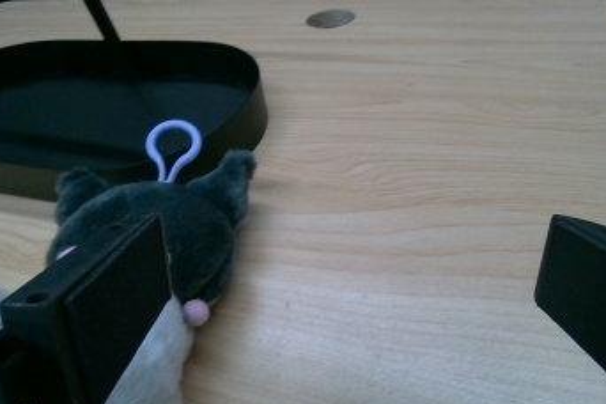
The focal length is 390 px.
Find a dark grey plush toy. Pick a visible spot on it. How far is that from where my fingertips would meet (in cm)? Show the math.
Where the fingertips would meet: pixel (348, 235), depth ≈ 11.2 cm
Dark grey plush toy: pixel (202, 206), depth ≈ 15.9 cm
Ahead = object depth - fingertip depth = 15.9 - 11.2 = 4.7 cm
Right of the fingertips ≈ -5.6 cm
Down from the fingertips ≈ -0.9 cm
Distance = √(ahead² + right² + down²) = √(4.7² + (-5.6)² + (-0.9)²) = 7.4 cm
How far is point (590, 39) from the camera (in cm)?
30.0
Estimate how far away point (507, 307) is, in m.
0.153
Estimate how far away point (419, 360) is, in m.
0.143
